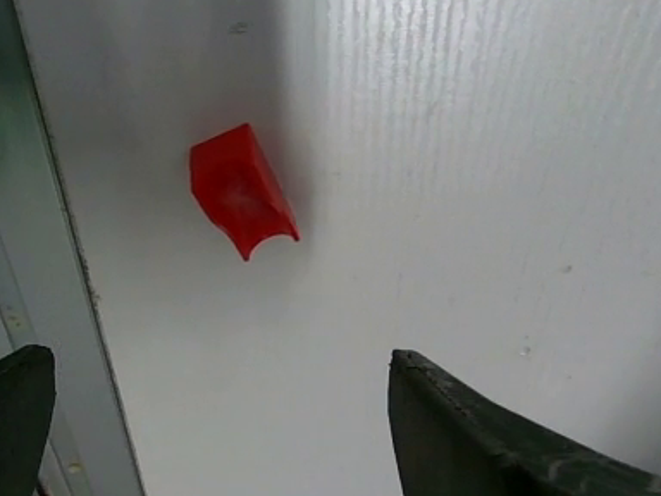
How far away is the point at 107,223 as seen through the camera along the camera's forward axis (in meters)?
0.172

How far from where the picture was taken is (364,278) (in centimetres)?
19.8

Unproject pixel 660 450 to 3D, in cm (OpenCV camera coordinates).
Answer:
(12.9, 8.0, 27.8)

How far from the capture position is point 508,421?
0.337 ft

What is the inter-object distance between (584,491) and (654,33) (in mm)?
128

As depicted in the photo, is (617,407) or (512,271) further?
(617,407)

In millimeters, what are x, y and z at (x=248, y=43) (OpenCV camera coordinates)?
(-18, -45, 150)

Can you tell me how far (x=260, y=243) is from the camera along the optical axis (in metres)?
0.183

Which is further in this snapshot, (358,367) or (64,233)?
(358,367)

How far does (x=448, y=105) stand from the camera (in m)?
0.168

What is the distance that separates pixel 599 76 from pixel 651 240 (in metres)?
0.060

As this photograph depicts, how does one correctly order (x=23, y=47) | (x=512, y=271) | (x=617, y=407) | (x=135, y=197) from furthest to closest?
1. (x=617, y=407)
2. (x=512, y=271)
3. (x=135, y=197)
4. (x=23, y=47)

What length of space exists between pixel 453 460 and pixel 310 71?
0.304 feet

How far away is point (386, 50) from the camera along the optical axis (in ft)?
0.515

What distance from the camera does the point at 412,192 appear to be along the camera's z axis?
0.598ft

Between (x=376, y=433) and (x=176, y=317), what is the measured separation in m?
0.091

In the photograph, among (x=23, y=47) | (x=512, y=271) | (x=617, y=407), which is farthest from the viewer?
(x=617, y=407)

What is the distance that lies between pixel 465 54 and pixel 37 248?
0.121 m

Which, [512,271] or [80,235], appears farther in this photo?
[512,271]

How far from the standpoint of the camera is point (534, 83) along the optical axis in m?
0.169

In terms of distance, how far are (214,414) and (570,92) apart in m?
0.144

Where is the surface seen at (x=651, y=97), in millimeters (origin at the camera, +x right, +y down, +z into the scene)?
(77, -36, 177)

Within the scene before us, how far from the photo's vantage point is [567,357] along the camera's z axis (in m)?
0.234
